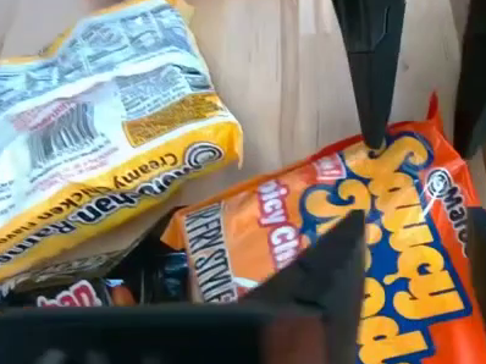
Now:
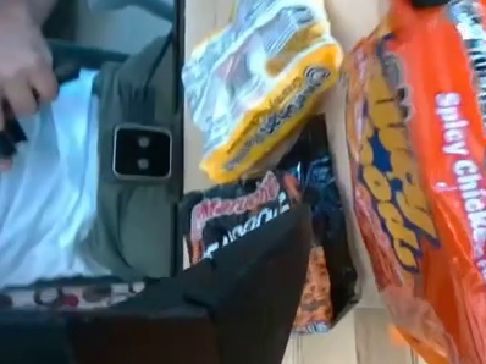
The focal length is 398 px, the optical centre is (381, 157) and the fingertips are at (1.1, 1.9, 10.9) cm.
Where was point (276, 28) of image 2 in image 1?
[151, 84]
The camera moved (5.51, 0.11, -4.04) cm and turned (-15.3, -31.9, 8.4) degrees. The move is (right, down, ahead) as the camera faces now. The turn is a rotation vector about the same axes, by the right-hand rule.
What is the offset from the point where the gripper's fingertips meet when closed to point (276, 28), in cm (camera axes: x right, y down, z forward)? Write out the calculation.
Match in image 1: (151, 84)
Lens distortion: small
With the camera's turn undone = (151, 84) rotated by (15.3, 31.9, -8.4) degrees = (373, 1)
Disparity in x = 373 - 276 = 97 px
Pixels from centre = 373 - 381 = -8 px
Depth = (focal length * move right - pixels from centre * move ahead) / disparity = (398 * 5.51 - (-8) * (-4.04)) / 97 = (2192.98 - 32.32) / 97 = 2160.66 / 97 = 22.3 cm
Right of the camera = (x - centre x) * depth / focal length = (276 - 381) * 22.3 / 398 = -5.9 cm
Down from the camera = (y - centre y) * depth / focal length = (28 - 157) * 22.3 / 398 = -7.2 cm
From the fingertips = (right, down, depth) - fingertips = (-5.9, -7.2, 22.3) - (1.1, 1.9, 10.9) = (-7.0, -9.1, 11.4) cm
Would the fingertips close on that exact spot? no
